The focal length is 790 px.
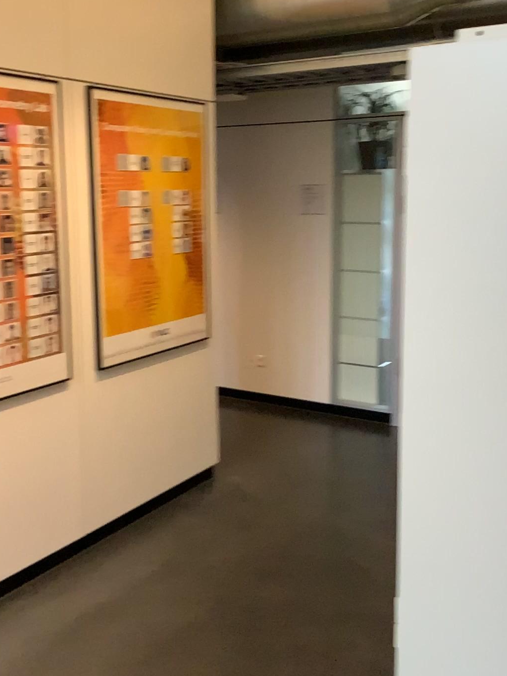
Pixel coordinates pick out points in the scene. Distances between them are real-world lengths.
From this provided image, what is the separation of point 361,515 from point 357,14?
2.63 metres

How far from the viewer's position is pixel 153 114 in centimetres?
388

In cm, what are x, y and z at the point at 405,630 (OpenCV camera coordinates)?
(25, 48, 134)

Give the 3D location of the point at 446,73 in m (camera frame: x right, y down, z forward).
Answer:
(0.29, -0.39, 1.16)

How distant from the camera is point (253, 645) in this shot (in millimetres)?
2988

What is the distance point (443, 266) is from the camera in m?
1.21

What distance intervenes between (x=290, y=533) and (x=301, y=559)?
0.91 feet

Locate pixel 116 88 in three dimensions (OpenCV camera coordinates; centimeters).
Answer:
(-64, -116, 360)

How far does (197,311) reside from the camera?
14.5 ft

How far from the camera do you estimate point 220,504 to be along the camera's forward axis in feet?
14.0

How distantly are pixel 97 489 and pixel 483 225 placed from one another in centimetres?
297

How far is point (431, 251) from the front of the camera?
1212 millimetres

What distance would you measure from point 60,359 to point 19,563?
88cm

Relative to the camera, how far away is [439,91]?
117 cm

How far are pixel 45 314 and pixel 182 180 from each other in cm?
122

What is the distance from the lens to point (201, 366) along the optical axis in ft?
14.7

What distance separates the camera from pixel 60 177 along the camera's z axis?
334cm

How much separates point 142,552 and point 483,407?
277 cm
